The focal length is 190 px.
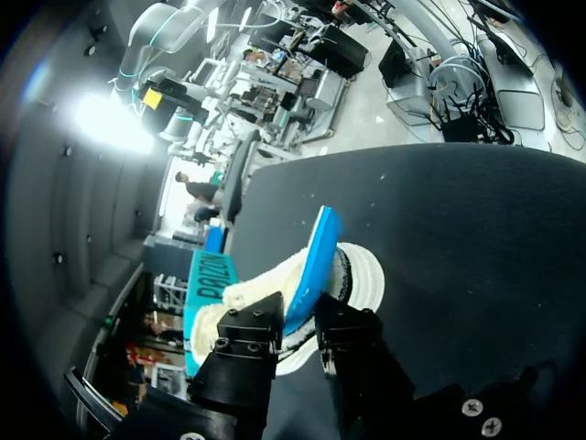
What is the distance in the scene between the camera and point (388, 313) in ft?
0.43

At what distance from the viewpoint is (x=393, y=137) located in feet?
3.34

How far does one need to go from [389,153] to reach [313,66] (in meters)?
2.58

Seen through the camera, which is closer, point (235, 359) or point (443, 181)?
point (235, 359)

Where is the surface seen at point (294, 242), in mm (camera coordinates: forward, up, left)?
(301, -25, 7)

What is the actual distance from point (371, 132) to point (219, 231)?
4.646ft

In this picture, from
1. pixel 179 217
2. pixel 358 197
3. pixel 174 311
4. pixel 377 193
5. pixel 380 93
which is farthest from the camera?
pixel 179 217

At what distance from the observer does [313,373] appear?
183mm

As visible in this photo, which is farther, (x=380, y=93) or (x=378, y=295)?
(x=380, y=93)

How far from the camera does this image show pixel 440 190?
4.58 inches

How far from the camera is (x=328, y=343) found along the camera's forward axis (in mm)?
74

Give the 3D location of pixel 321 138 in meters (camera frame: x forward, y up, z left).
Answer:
(1.819, 0.887, -0.233)

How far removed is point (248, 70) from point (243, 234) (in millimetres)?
1855

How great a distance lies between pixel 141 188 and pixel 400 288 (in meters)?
5.84

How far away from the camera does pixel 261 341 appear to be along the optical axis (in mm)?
74

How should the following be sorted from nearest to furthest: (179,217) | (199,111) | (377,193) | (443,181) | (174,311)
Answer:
(443,181)
(377,193)
(199,111)
(174,311)
(179,217)

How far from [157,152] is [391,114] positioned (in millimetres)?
5390

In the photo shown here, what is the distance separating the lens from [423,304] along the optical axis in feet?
0.36

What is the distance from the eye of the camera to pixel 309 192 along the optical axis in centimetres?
29.5

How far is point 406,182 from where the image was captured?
0.480 ft

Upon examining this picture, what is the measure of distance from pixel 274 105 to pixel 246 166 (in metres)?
2.68

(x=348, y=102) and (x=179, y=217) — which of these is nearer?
(x=348, y=102)

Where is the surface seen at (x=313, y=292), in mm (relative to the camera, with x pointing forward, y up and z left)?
(103, -37, -8)
